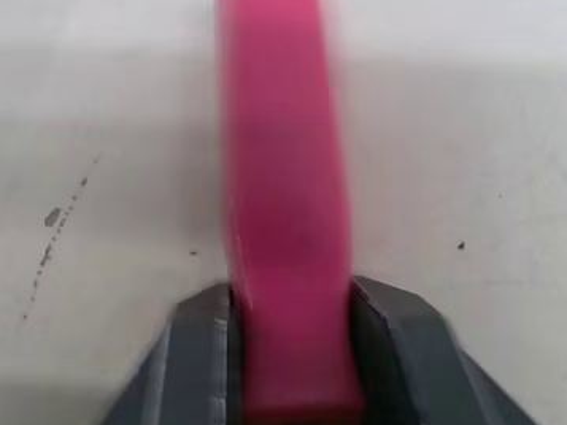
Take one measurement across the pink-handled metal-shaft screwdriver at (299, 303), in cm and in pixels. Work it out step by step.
Physical size ≈ 1.6 cm
Edges: (240, 307), (348, 300)
Apparent size = √((348 − 240)² + (307 − 300)²) = 108 px
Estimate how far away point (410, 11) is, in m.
0.125
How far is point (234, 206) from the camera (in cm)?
10.0
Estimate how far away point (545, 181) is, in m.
0.105
